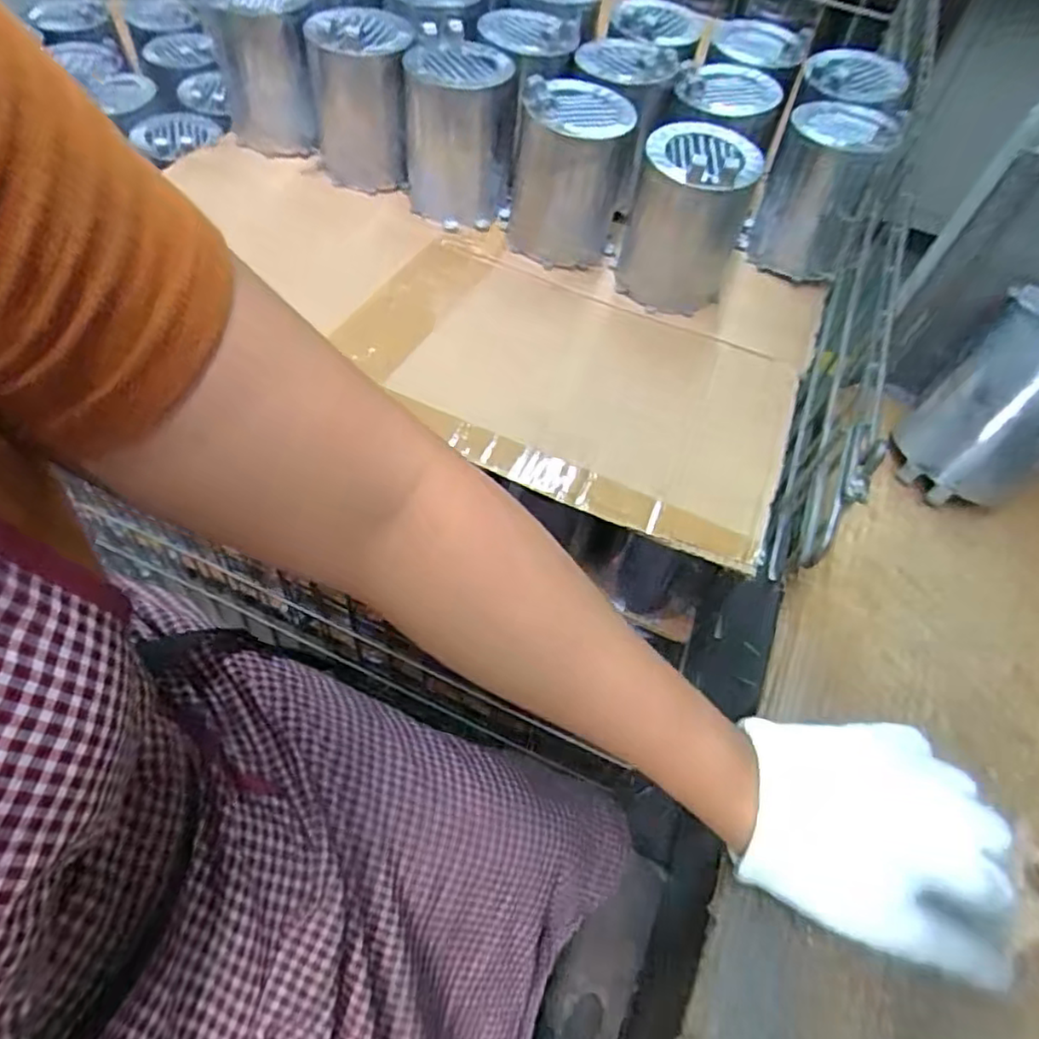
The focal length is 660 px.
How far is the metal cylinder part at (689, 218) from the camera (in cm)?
53.2
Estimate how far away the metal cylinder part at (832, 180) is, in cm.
56.4
